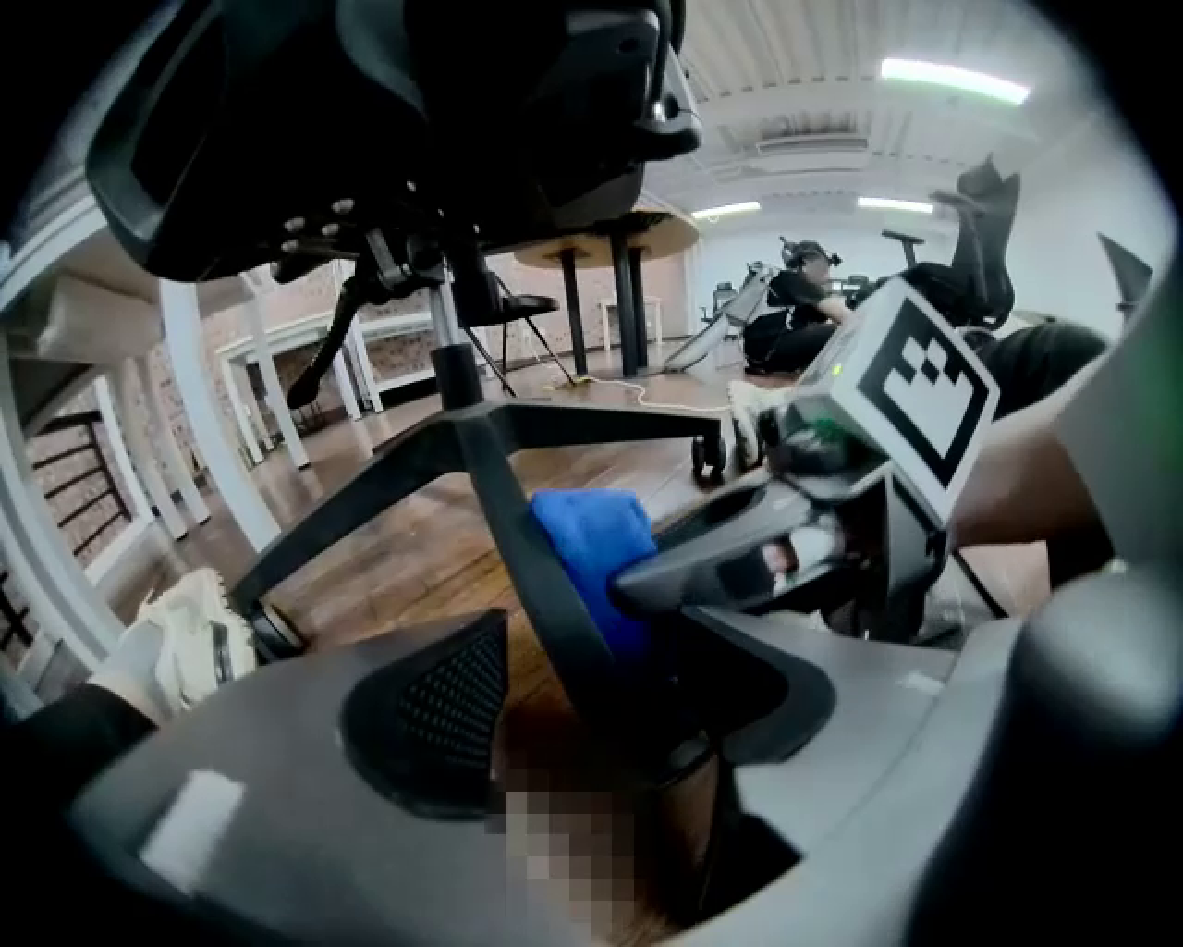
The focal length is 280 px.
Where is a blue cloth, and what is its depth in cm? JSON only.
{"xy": [597, 531], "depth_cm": 13.9}
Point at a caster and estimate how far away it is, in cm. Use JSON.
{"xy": [708, 452], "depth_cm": 40.9}
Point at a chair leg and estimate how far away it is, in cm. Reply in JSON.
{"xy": [470, 333], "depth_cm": 92.0}
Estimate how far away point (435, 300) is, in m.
0.249
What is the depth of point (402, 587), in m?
0.282
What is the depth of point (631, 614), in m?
0.129
